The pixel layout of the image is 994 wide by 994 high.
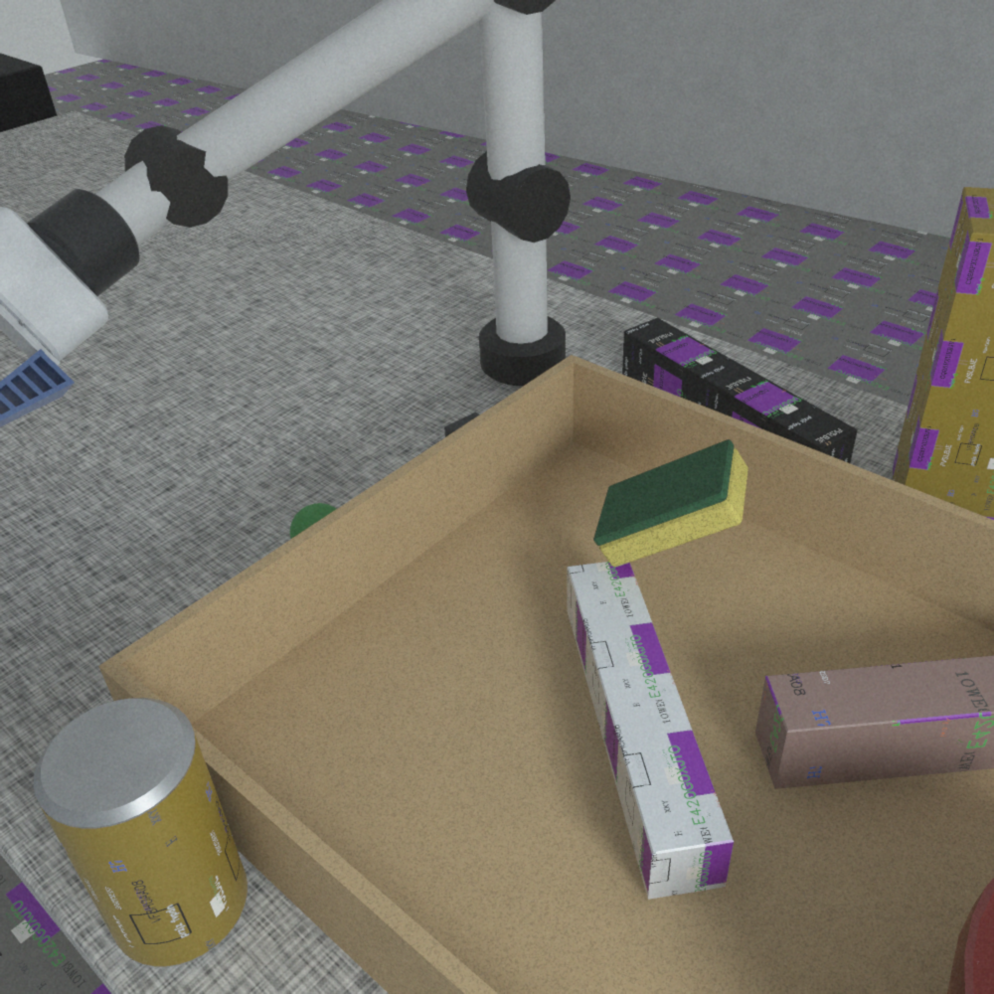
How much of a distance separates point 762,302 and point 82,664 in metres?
2.173

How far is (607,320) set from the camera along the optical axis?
942 mm

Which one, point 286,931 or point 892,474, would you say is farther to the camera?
point 892,474

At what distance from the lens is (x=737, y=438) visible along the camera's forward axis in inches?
26.41

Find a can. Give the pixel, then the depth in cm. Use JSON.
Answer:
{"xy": [144, 829], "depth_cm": 40.6}

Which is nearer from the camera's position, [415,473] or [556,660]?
[556,660]

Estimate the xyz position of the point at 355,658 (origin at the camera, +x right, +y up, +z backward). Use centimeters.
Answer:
(-8.7, -10.0, -61.5)

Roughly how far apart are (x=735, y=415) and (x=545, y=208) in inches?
8.53

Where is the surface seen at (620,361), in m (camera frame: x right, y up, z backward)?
(0.110, 0.120, -0.883)

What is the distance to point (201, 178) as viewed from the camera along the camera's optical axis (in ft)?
2.370

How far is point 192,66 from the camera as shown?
426.3 cm

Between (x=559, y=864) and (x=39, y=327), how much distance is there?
470 millimetres

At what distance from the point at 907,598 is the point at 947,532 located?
0.059 meters

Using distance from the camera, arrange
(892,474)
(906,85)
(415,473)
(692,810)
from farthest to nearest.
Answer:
(906,85)
(892,474)
(415,473)
(692,810)

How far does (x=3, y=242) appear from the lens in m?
0.650

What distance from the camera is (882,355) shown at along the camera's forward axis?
7.477ft

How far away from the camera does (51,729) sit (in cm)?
58.6

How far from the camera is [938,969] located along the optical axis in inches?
17.77
